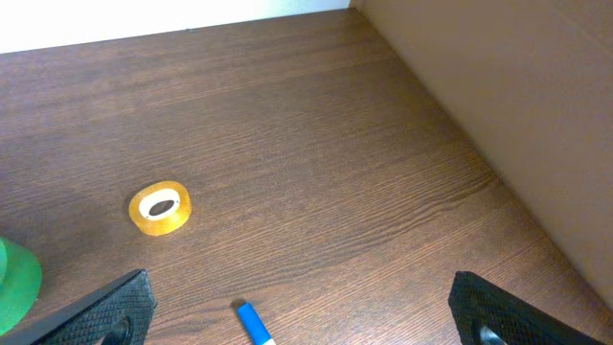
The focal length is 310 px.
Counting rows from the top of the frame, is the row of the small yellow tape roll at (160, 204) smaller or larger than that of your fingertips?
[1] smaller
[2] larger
[1]
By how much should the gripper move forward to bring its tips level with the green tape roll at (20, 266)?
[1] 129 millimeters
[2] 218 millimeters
[1]
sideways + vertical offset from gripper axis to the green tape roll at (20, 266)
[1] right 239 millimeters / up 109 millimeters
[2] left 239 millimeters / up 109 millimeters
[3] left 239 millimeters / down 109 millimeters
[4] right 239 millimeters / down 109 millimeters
[3]
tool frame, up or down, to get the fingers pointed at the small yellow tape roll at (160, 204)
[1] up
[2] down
[2]
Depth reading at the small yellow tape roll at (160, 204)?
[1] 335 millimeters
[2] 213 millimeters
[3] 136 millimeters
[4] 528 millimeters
[1]
